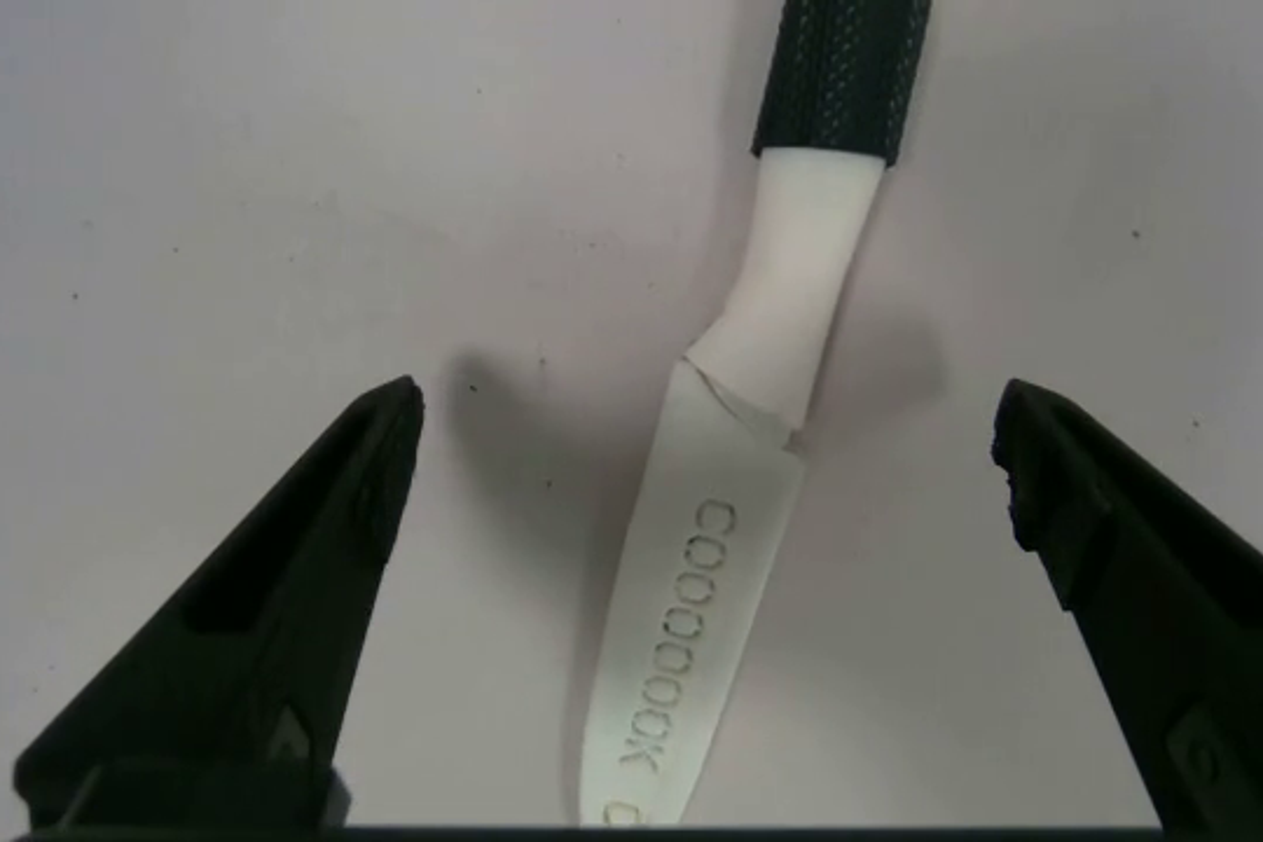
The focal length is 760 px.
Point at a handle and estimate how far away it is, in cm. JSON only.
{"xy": [847, 45], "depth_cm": 11.5}
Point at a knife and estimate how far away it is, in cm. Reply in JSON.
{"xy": [723, 471], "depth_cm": 13.0}
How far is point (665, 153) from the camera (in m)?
0.13
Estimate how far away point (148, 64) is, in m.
0.13
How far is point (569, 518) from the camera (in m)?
0.14
